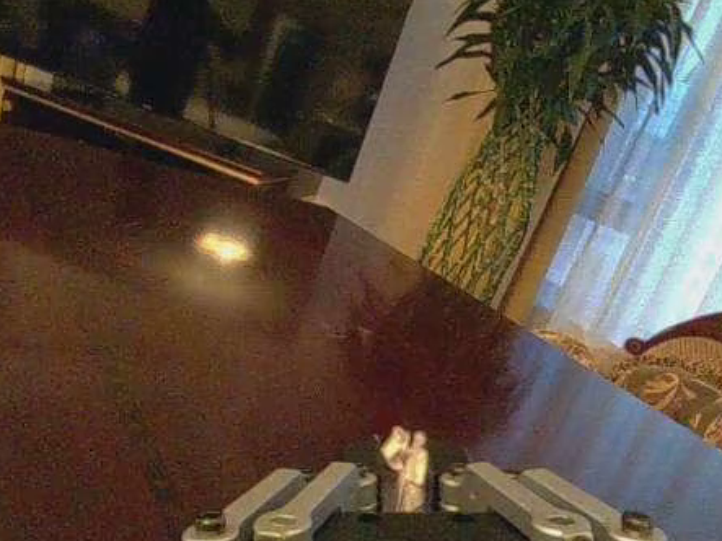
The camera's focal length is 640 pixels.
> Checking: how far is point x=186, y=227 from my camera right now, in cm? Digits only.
48.9
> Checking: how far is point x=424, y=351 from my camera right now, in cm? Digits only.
39.9
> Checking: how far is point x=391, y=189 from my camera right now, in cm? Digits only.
283.1
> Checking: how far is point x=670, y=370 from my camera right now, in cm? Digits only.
138.3
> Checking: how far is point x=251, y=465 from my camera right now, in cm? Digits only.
21.5
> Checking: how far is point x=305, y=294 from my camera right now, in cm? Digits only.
42.9
